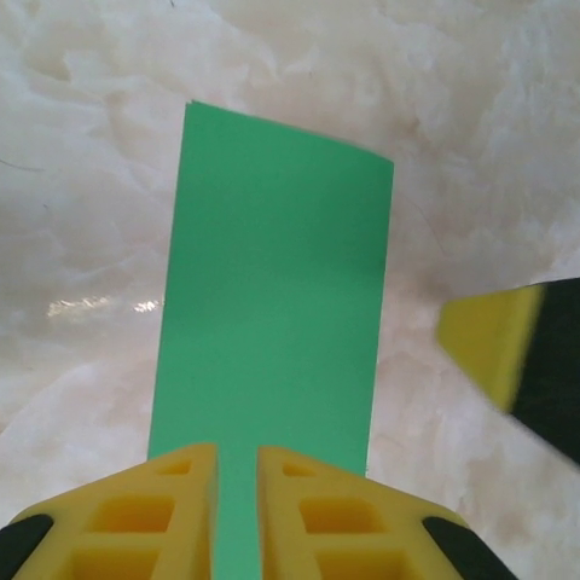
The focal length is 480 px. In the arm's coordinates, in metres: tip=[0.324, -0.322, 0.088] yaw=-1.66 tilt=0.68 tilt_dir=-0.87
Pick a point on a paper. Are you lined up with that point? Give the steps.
Paper: at (273, 314)
Spot straight below the gripper: (128, 398)
Offset right in the picture ≈ 0.056 m
Offset up in the picture ≈ 0.027 m
Picture right, in the arm's axes = (cos(yaw), sin(yaw)) = (cos(-1.66), sin(-1.66)) = (-0.089, -0.996)
Picture up, in the arm's axes = (-sin(yaw), cos(yaw)) = (0.996, -0.089)
Move = offset right × picture right + offset up × picture up = 0.056 × (-0.089, -0.996) + 0.027 × (0.996, -0.089) = (0.022, -0.058) m
New position = tip + move = (0.324, -0.322) + (0.022, -0.058) = (0.346, -0.380) m
Length of the move = √(0.022² + (-0.058)²) = 0.062 m
Lined up (within 0.02 m)? 0.062 ≥ 0.02, so no
